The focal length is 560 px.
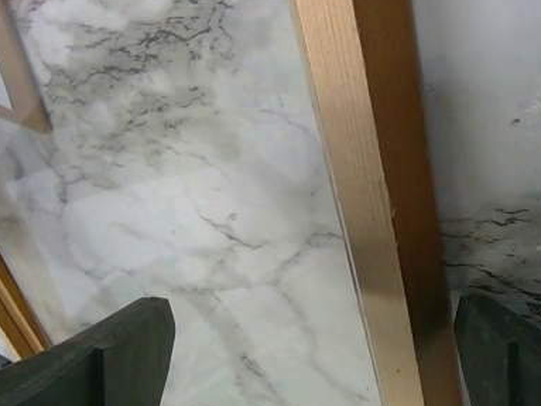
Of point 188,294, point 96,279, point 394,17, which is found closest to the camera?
point 394,17

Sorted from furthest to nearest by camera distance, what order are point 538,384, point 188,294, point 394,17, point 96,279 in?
point 96,279 > point 188,294 > point 394,17 > point 538,384

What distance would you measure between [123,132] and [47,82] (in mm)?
42

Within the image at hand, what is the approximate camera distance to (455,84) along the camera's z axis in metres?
0.12

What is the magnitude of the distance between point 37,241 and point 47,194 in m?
0.05

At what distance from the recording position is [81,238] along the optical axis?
0.28m

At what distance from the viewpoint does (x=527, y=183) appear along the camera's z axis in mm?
118

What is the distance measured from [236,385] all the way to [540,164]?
0.19m

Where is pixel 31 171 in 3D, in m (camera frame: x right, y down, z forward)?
(-0.113, -0.014, 0.280)

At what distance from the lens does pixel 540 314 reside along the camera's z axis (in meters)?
0.13

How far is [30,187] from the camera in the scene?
290mm

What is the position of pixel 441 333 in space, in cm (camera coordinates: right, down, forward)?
(4.7, 3.5, 14.5)

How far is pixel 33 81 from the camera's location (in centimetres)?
23.4

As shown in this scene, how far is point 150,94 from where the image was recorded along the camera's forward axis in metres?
0.19

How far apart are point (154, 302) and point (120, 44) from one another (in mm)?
91

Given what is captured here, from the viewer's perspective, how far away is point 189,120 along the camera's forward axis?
18.4 cm

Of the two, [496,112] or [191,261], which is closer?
[496,112]

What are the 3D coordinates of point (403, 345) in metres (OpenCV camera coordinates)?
(0.034, 0.037, 0.138)

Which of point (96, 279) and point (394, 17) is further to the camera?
point (96, 279)

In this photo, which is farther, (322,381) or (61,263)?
(61,263)

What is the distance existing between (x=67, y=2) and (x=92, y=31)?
0.043 ft

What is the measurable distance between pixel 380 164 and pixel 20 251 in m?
0.29

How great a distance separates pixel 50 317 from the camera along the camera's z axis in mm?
378
